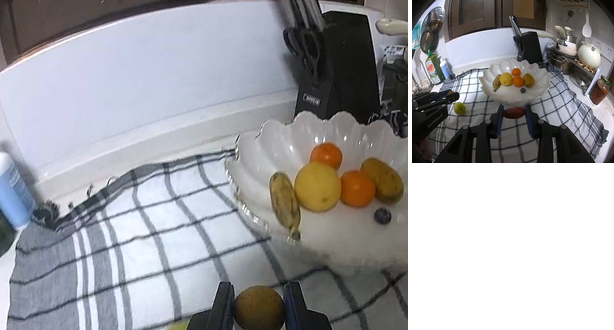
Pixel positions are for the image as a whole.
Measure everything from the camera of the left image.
What's the z-distance of the checked cloth @ (154,248) from the camera? Report lengths in cm. Digits only.
31.4
What's the z-distance of the small round yellow-brown fruit @ (260,311) from the camera? Report lengths in cm. Digits only.
9.4
What's the z-distance of the spot at pixel (232,237) from the camera? Report lengths in cm. Digits only.
30.5
What's the z-distance of the spot at pixel (184,189) from the camera? Report lengths in cm. Digits only.
39.8
What's the z-distance of the spot at pixel (394,308) from the camera? Report lengths in cm. Digits only.
18.7
What's the z-distance of the spot at pixel (383,297) from the camera? Report lengths in cm. Digits only.
20.0
